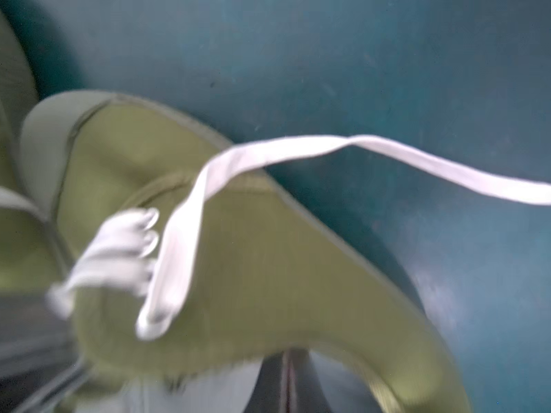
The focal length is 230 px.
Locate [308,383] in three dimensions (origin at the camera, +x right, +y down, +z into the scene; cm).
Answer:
(1.0, 4.9, 6.9)

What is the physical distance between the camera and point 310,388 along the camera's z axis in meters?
0.067

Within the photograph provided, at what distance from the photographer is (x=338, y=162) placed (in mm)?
133

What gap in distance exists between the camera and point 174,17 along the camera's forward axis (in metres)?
0.142

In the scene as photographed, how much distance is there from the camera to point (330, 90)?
128 mm

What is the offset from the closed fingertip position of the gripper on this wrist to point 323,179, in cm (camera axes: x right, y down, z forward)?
(2.6, -6.5, 4.0)

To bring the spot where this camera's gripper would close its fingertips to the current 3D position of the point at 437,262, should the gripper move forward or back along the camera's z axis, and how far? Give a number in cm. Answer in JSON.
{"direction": "forward", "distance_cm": 3.3}

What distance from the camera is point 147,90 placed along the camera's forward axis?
0.155 meters

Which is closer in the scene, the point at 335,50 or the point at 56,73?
the point at 335,50

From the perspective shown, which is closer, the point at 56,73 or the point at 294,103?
the point at 294,103

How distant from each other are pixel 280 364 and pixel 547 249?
146 mm

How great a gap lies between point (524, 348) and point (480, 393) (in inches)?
1.40

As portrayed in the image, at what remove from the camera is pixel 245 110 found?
5.54 inches

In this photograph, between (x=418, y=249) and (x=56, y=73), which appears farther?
(x=56, y=73)

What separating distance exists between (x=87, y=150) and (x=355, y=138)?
137 mm

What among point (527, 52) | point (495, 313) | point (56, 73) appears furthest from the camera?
point (56, 73)

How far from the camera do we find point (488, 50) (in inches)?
4.25

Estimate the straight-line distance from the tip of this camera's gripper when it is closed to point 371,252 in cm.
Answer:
7.2

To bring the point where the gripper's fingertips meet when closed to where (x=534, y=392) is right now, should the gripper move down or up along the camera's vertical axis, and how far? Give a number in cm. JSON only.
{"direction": "down", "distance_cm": 4.8}

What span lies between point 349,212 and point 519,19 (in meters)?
0.113

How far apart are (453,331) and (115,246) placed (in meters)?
0.175

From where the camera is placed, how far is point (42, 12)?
0.163 metres

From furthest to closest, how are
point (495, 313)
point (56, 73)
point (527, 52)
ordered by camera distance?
point (56, 73)
point (495, 313)
point (527, 52)

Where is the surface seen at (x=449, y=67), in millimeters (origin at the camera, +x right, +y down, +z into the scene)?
(87, -65, 113)

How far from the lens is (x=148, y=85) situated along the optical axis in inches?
6.07

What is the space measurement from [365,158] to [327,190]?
2.7 cm

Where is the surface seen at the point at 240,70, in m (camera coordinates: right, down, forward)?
(-0.021, -0.076, 0.138)
